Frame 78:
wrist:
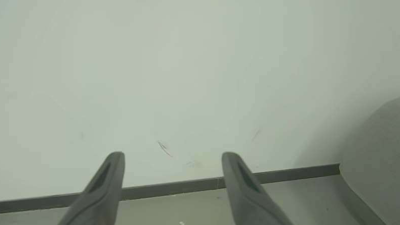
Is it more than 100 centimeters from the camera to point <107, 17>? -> no
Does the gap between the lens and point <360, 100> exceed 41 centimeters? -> yes
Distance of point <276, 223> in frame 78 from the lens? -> 6.8 centimeters
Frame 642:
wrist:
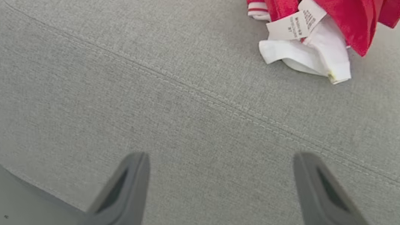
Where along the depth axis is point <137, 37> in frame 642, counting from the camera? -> 35.0 centimeters
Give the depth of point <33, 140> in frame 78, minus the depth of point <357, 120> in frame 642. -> 25.5 centimeters
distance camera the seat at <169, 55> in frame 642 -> 34.1 centimeters
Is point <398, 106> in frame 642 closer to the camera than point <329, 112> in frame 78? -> yes
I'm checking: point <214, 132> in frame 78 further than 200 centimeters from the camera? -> no
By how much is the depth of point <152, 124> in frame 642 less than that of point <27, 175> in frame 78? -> 27.7 centimeters
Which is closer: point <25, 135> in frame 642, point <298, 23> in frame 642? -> point <298, 23> in frame 642
